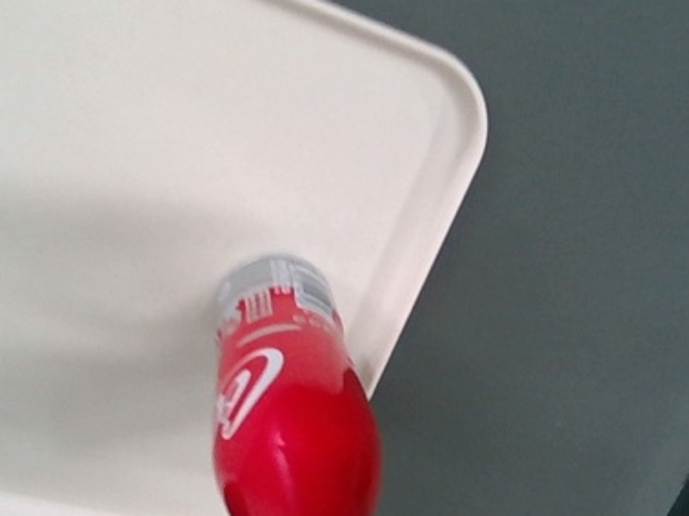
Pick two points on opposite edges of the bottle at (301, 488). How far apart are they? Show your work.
Actual size ≈ 4.2 cm
Endpoints: (224, 494), (378, 484)
Apparent size = sqrt((378 - 224)^2 + (494 - 484)^2) = 154 px
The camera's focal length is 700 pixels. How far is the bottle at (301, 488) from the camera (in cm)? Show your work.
Distance from the camera = focal length * actual size / apparent size = 700 * 4.2 / 154 = 19.1 cm
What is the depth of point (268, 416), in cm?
19.6
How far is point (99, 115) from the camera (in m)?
0.27
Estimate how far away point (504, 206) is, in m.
0.31
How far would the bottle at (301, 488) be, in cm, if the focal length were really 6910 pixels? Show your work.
Distance from the camera = focal length * actual size / apparent size = 6910 * 4.2 / 154 = 188.5 cm
